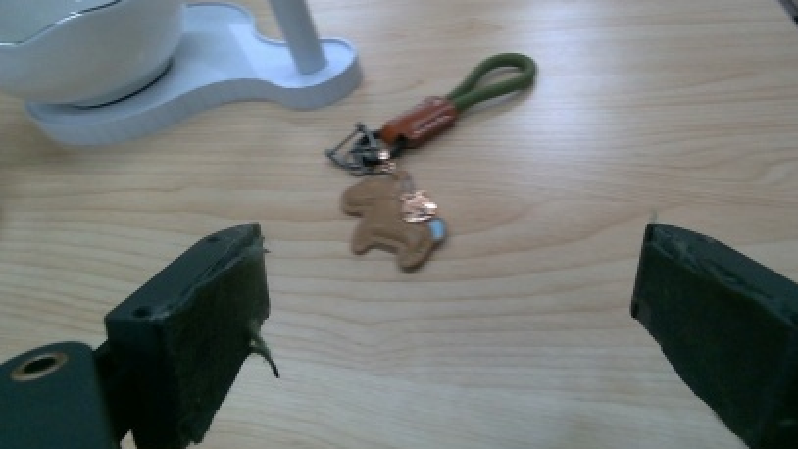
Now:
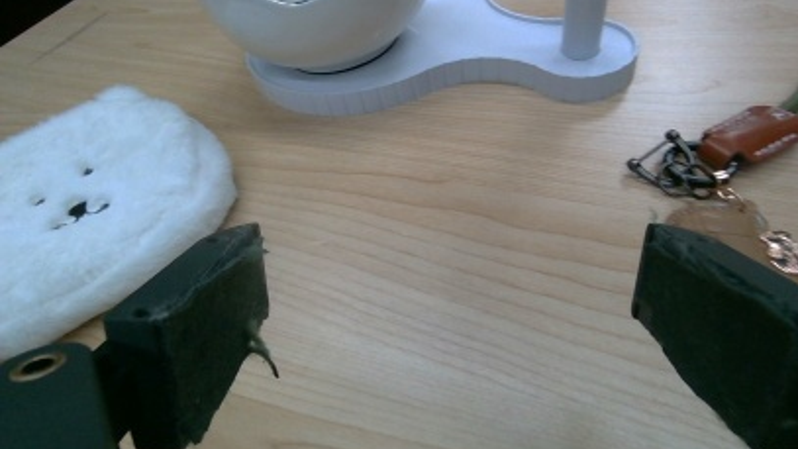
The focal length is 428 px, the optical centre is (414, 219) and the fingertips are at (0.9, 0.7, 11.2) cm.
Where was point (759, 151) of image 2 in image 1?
[418, 131]
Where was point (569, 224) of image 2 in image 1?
[272, 209]
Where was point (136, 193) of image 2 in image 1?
out of view
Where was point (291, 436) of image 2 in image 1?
out of view
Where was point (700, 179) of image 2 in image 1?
[373, 158]
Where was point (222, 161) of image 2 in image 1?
out of view
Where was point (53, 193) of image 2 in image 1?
out of view
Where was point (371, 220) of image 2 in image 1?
[110, 230]
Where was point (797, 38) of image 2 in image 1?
[487, 42]
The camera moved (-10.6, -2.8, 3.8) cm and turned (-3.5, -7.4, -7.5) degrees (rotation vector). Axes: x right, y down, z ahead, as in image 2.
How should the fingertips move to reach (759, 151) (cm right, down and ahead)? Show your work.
Same point in image 1: (418, 131)
Lens distortion: small
Corrected for the turn = (418, 131) rotated by (3.5, 7.4, 7.5) degrees = (488, 107)
Shift in x = 488 - 759 = -271 px
Pixels from centre = 488 - 414 = 74 px
Depth = (focal length * move right - pixels from centre * move ahead) / shift = (428 * (-10.6) - 74 * 3.8) / (-271) = (-4536.8 - 281.2) / (-271) = -4818 / (-271) = 17.8 cm
Right of the camera: about 14.5 cm
Down from the camera: about -2.8 cm
Offset = (right, down, depth) - fingertips = (14.5, -2.8, 17.8) - (0.9, 0.7, 11.2) = (13.6, -3.5, 6.6) cm
Between the fingers? no
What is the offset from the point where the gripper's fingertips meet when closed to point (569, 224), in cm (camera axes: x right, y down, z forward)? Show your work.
Same point in image 1: (272, 209)
Lens distortion: small
Corrected for the turn = (272, 209) rotated by (3.5, 7.4, 7.5) degrees = (335, 169)
Shift in x = 335 - 569 = -234 px
Pixels from centre = 335 - 414 = -79 px
Depth = (focal length * move right - pixels from centre * move ahead) / shift = (428 * (-10.6) - (-79) * 3.8) / (-234) = (-4536.8 - (-300.2)) / (-234) = -4236.6 / (-234) = 18.1 cm
Right of the camera = (x - centre x) * depth / focal length = (569 - 414) * 18.1 / 428 = 6.6 cm
Down from the camera = (y - centre y) * depth / focal length = (224 - 219) * 18.1 / 428 = 0.2 cm
Offset = (right, down, depth) - fingertips = (6.6, 0.2, 18.1) - (0.9, 0.7, 11.2) = (5.7, -0.5, 6.9) cm
Between the fingers? no
